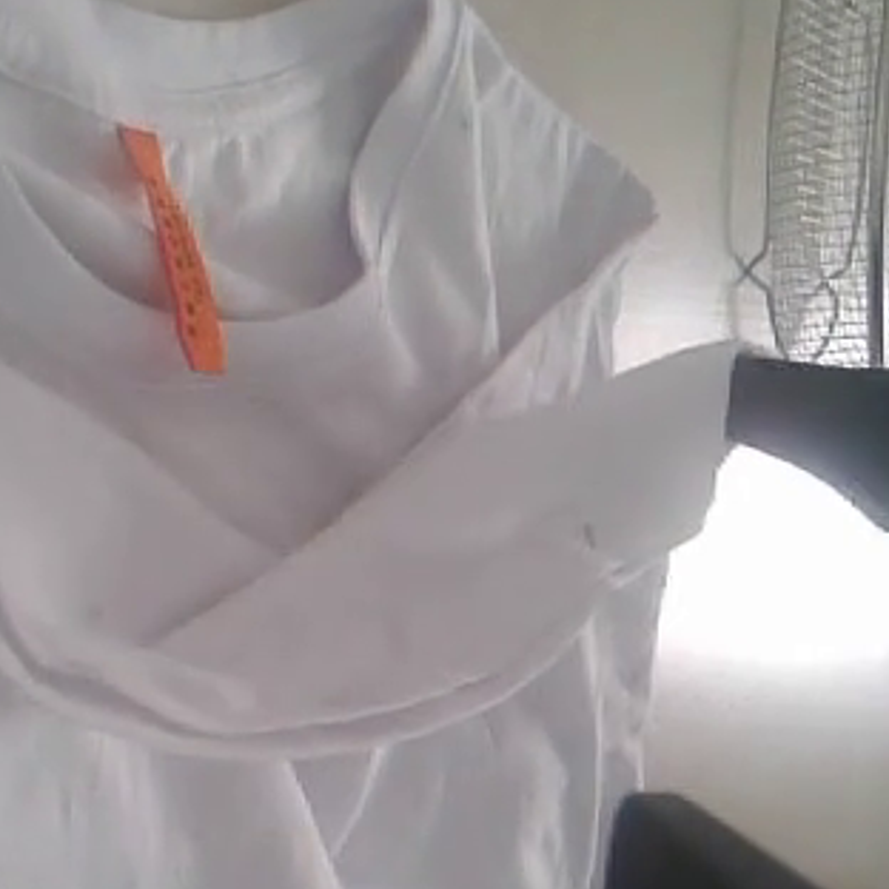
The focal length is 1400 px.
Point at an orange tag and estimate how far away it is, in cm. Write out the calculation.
Pixel: (198, 314)
Edge pixels: (141, 129), (212, 373)
Size in the image = √((212 − 141)² + (373 − 129)²) = 254 px
True size ≈ 5.4 cm
Distance from the camera = focal length × true size / size in the image = 1400 × 5.4 / 254 = 29.8 cm
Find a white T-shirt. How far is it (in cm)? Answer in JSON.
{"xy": [215, 708], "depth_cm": 31.9}
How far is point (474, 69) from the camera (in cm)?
38.3
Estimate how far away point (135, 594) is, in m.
0.308
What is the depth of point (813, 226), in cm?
60.8
